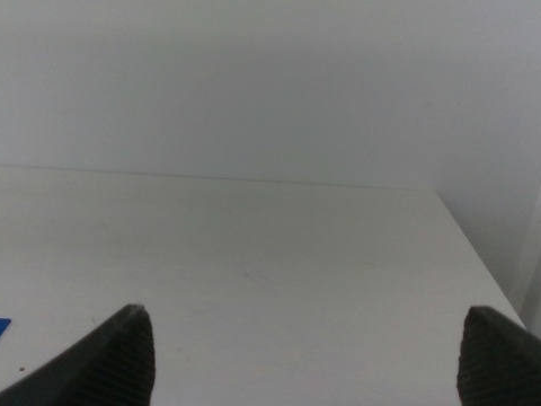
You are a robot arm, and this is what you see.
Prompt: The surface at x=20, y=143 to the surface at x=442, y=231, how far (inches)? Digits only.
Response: 21.1

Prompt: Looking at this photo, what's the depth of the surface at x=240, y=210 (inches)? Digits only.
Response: 23.5

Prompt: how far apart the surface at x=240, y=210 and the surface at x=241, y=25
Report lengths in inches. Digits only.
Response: 8.5

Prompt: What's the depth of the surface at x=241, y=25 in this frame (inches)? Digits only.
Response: 23.6

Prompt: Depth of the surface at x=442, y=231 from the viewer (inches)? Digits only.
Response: 22.7

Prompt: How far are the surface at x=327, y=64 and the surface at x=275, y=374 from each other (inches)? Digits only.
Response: 15.6

